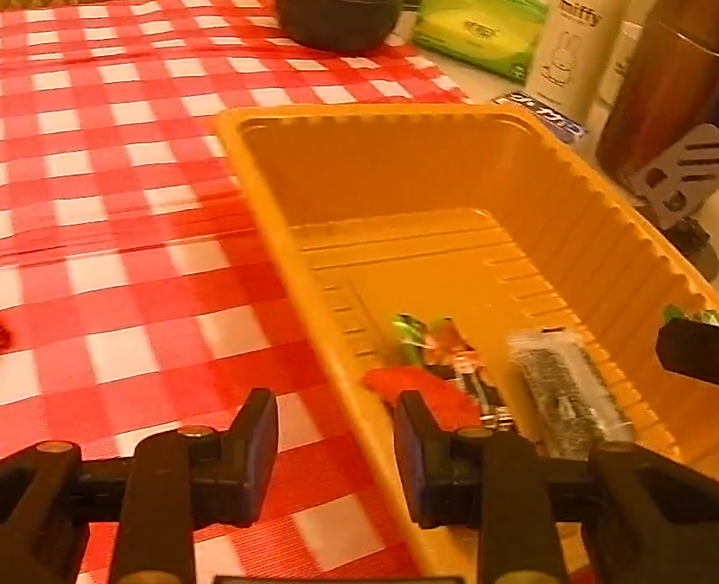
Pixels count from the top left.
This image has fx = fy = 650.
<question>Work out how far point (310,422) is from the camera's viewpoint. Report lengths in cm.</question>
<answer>27.8 centimetres.</answer>
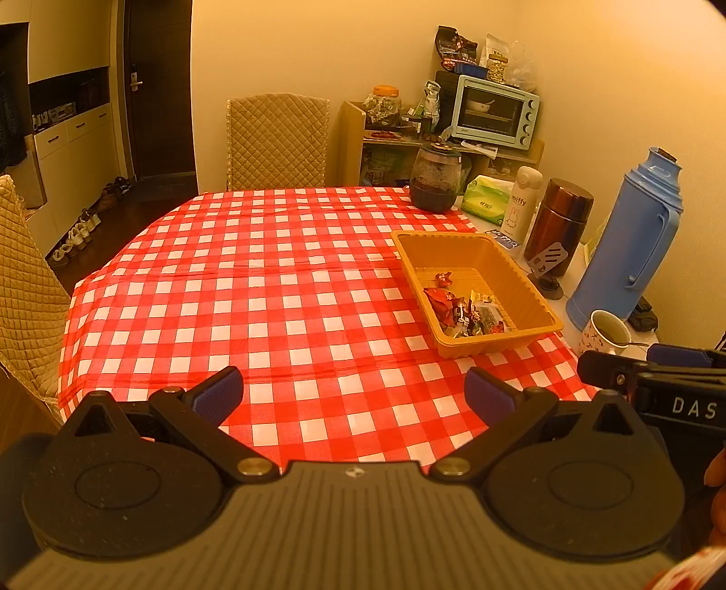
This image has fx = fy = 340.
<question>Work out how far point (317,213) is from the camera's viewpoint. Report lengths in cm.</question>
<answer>76.5 centimetres.</answer>
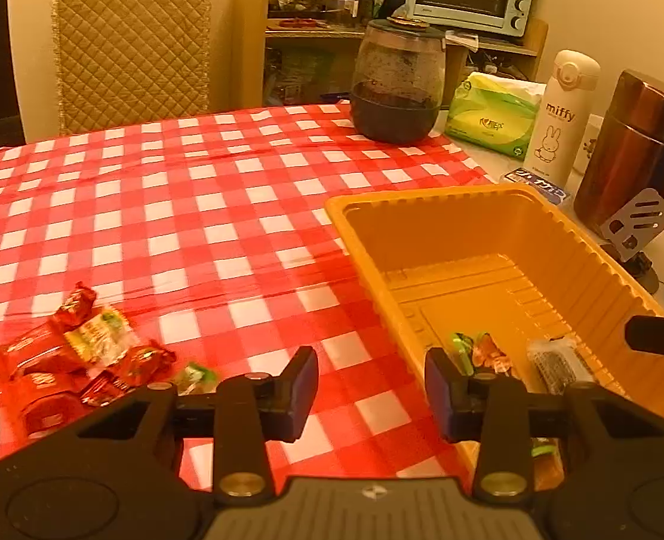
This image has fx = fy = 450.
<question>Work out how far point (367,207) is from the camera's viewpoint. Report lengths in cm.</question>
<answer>35.0 centimetres.</answer>
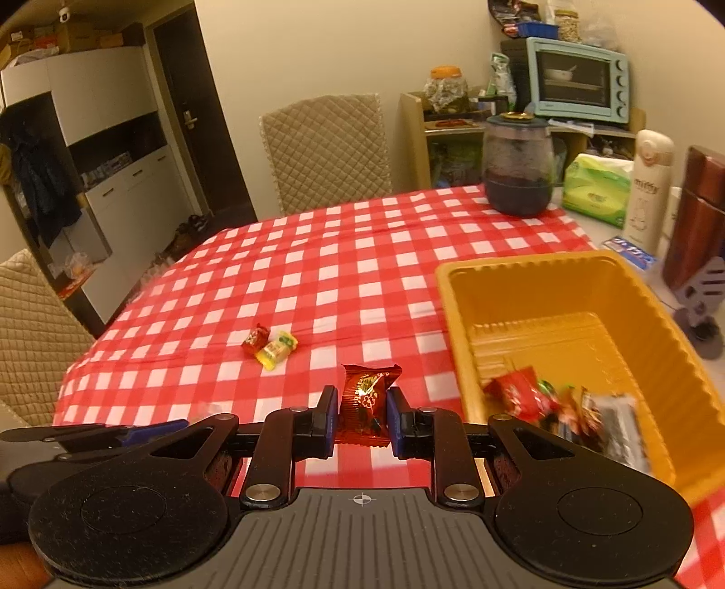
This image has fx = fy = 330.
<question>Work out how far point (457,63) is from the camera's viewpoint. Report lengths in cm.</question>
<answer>103.6 centimetres.</answer>
